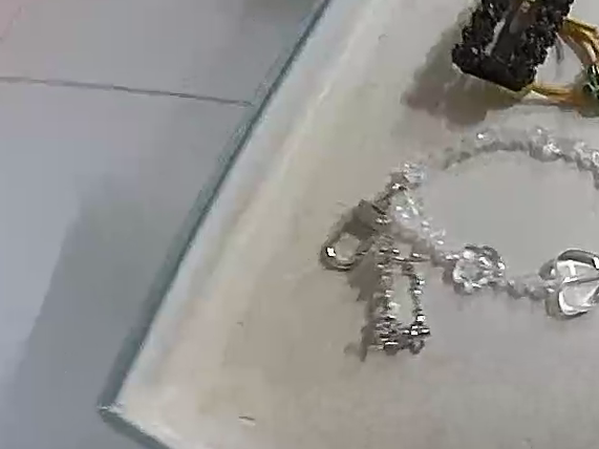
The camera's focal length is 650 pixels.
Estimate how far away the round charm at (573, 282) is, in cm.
19.3
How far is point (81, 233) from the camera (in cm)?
83.8
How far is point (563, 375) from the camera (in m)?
0.175
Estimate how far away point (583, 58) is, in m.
0.208
